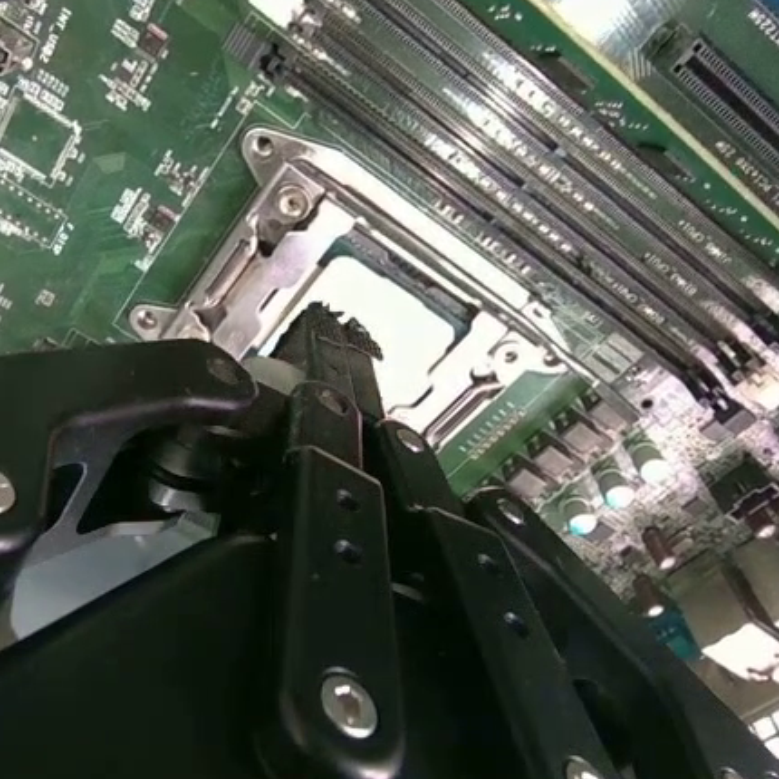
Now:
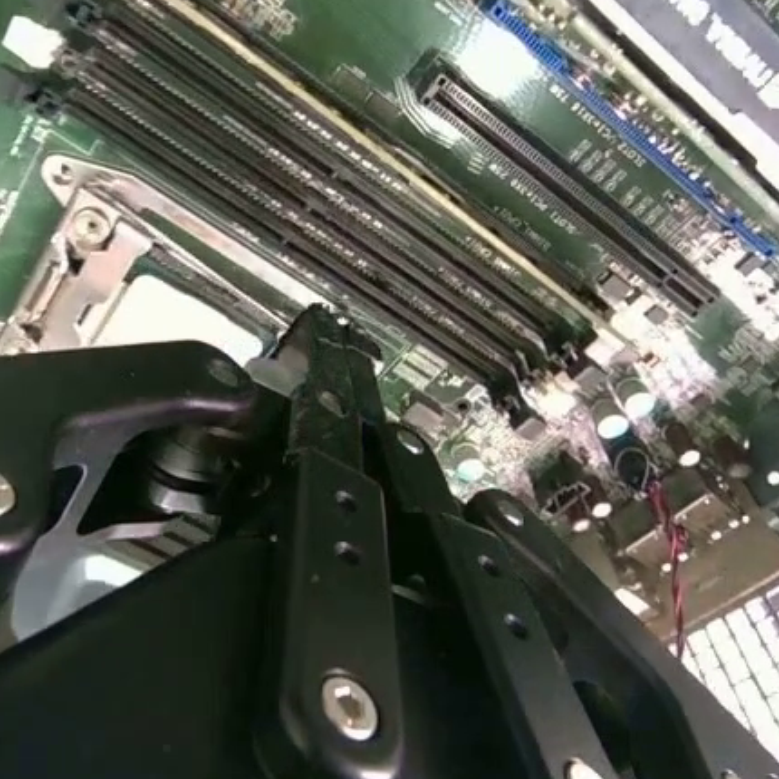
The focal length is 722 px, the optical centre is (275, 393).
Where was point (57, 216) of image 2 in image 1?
[249, 194]
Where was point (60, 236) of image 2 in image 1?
[255, 214]
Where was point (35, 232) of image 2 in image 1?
[222, 212]
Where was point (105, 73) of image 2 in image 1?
[331, 39]
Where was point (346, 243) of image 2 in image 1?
[554, 225]
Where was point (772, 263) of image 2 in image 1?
out of view
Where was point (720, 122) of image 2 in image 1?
out of view
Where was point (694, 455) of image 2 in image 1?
out of view
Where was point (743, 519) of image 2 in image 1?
out of view
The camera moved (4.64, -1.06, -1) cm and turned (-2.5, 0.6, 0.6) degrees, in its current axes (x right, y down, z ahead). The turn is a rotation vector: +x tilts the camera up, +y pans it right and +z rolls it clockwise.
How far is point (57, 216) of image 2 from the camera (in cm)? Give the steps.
In image 1: (249, 194)
Lens distortion: small
Without the rotation = (249, 194) rotated by (2.5, -0.6, -0.6) degrees = (239, 160)
Disparity in x = 239 - 57 = 182 px
Pixels from centre = 239 - 275 = -36 px
Depth = (focal length × move right - pixels from centre × move ahead) / disparity = (722 × 4.64 - (-36) × (-1)) / 182 = (3350.08 - 36) / 182 = 3314.08 / 182 = 18.2 cm
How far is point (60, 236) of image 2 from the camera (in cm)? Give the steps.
In image 1: (255, 214)
Lens distortion: small
Without the rotation = (255, 214) rotated by (2.5, -0.6, -0.6) degrees = (245, 180)
Disparity in x = 245 - 60 = 185 px
Pixels from centre = 245 - 275 = -30 px
Depth = (focal length × move right - pixels from centre × move ahead) / disparity = (722 × 4.64 - (-30) × (-1)) / 185 = (3350.08 - 30) / 185 = 3320.08 / 185 = 17.9 cm
